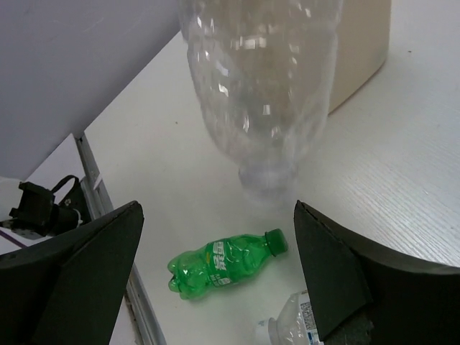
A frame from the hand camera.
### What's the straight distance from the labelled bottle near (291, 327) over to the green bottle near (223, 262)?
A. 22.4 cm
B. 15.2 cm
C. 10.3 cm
C.

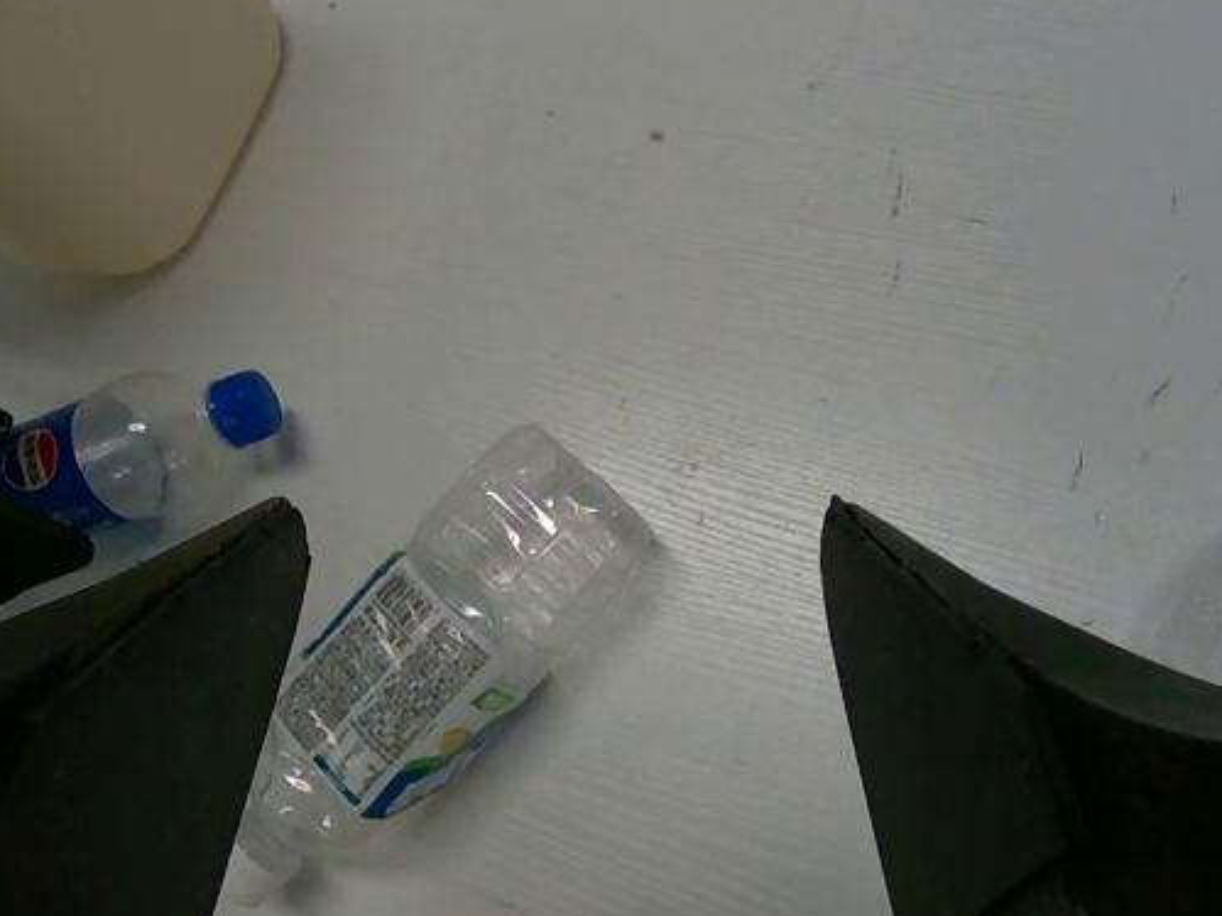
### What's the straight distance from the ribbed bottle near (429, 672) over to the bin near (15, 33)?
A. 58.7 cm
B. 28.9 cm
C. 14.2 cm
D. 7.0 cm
B.

